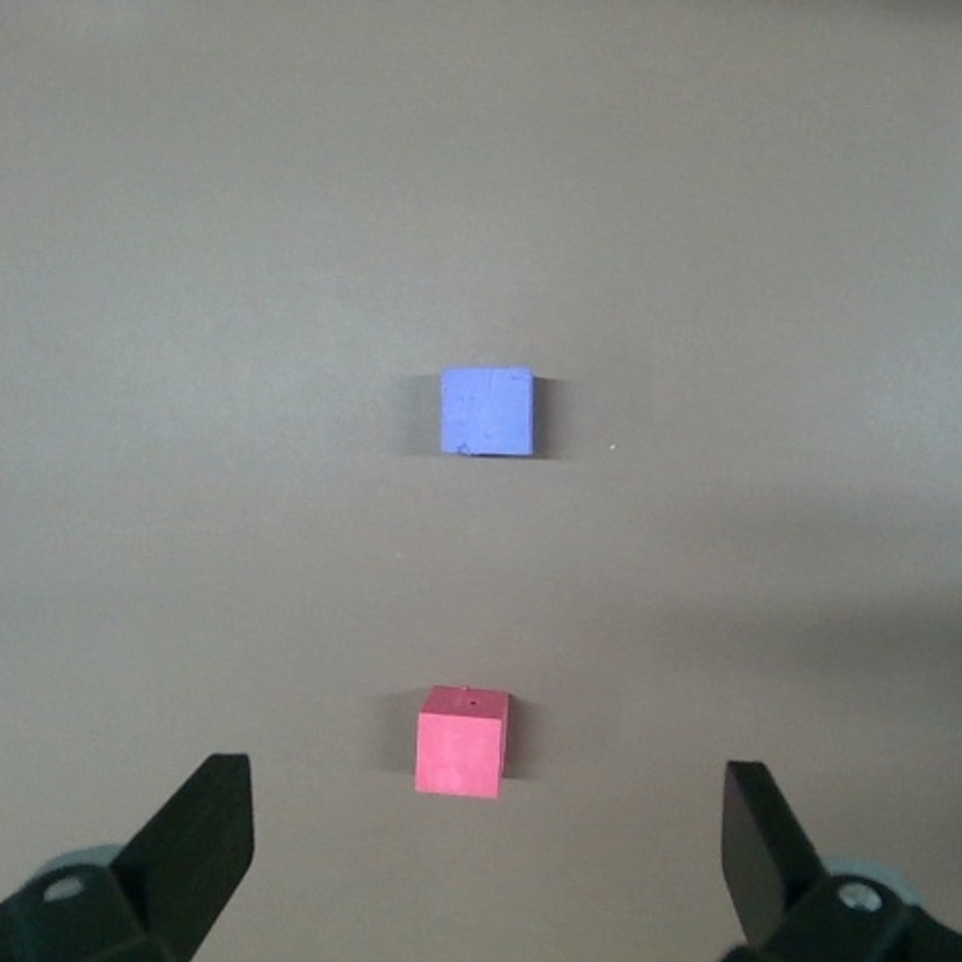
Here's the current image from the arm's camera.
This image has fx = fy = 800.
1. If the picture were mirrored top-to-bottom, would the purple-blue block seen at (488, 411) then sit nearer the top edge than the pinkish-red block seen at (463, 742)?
no
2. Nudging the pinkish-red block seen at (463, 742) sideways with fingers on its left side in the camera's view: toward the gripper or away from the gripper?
toward the gripper
